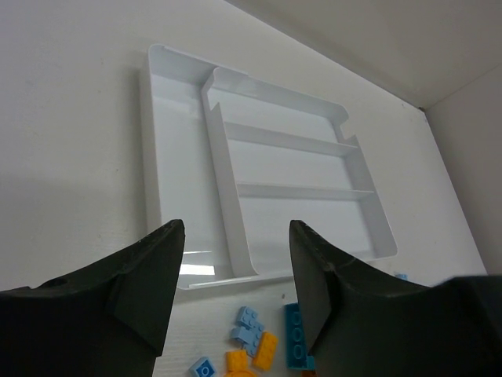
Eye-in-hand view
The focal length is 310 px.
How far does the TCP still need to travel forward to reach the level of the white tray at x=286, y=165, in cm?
22.3 cm forward.
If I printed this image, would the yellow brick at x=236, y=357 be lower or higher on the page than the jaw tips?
In the image, the yellow brick at x=236, y=357 appears lower than the jaw tips.
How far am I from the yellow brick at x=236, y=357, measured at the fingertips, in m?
That's about 0.189 m.
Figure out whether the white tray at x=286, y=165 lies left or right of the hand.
I'd say right.
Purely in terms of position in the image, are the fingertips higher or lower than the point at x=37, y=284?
In the image, the fingertips appear higher than the point at x=37, y=284.
